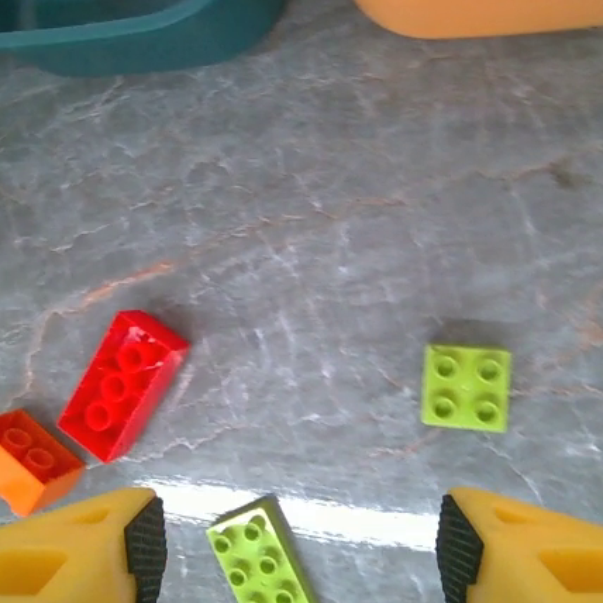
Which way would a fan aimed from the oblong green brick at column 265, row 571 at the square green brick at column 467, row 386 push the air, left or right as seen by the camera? right
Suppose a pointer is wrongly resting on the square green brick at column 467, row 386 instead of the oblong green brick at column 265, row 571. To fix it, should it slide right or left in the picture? left
